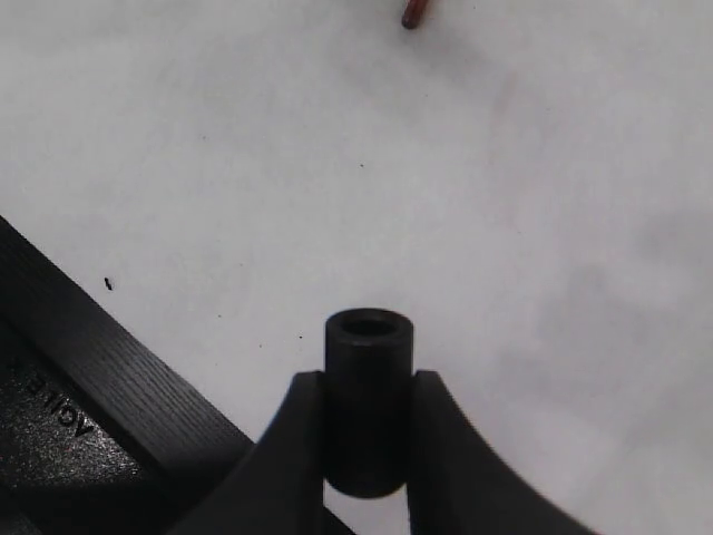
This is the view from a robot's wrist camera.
The photo places the black sleeve at [368, 390] at a depth of 4.0 inches.
The depth at the black slab at [101, 390] is 12.6 inches.
In this image, the depth of the point at [207, 249] is roughly 12.9 inches.
The distance between the lens and the point at [22, 448] is 12.4 inches.
The point at [404, 215] sits 12.6 inches from the camera.
Looking through the camera, the point at [472, 219] is about 12.5 inches away.
The camera is separated from the point at [186, 59] by 13.5 inches.
The distance from the camera to the point at [21, 381] is 12.6 inches.
